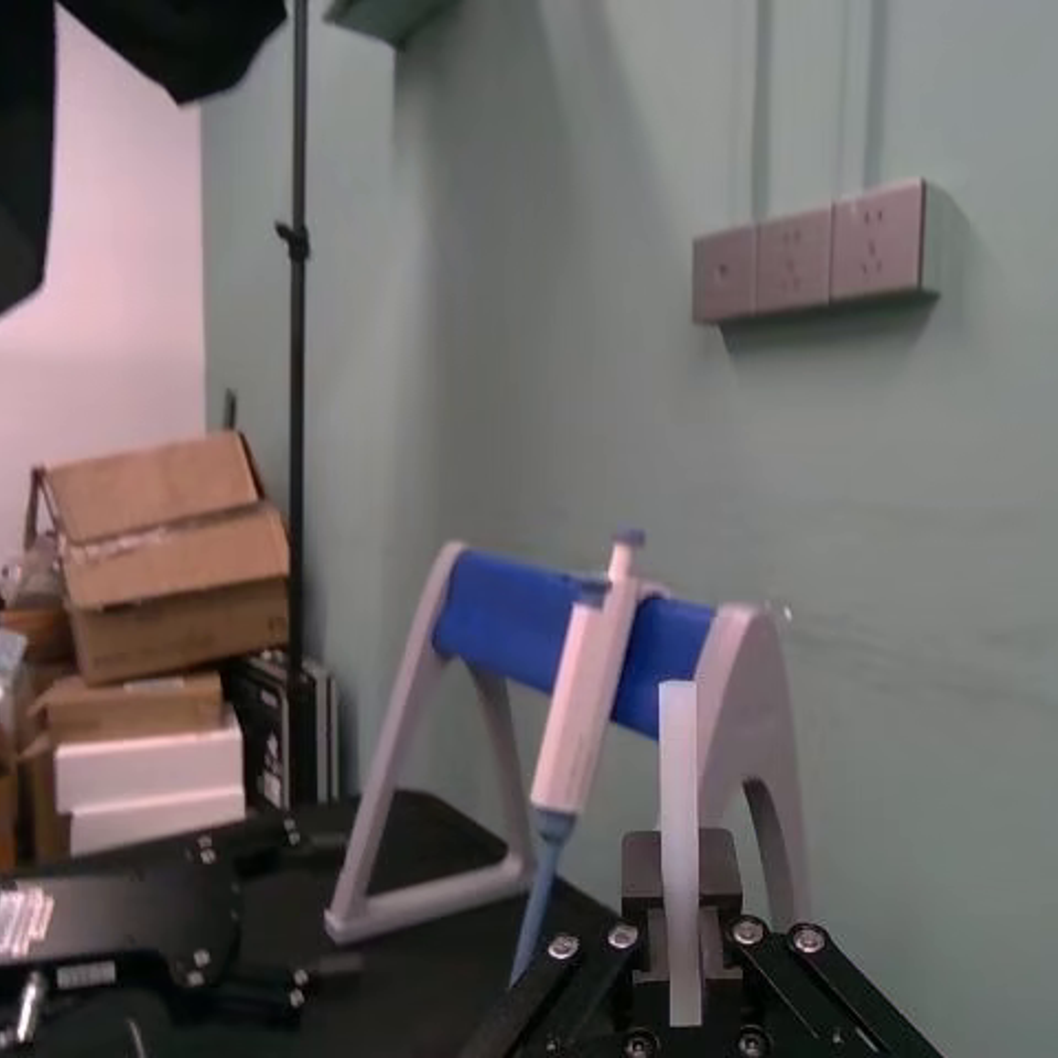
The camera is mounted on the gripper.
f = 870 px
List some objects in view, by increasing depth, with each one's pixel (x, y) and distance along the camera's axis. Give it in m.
1. white pipette: [589, 668]; 0.435 m
2. blue white pipette stand: [508, 620]; 0.548 m
3. wall power socket: [887, 243]; 0.711 m
4. wall power socket: [792, 252]; 0.785 m
5. black box: [289, 750]; 1.194 m
6. white box: [104, 772]; 1.559 m
7. white box: [109, 825]; 1.564 m
8. cardboard box: [73, 710]; 1.595 m
9. cardboard box: [175, 556]; 1.666 m

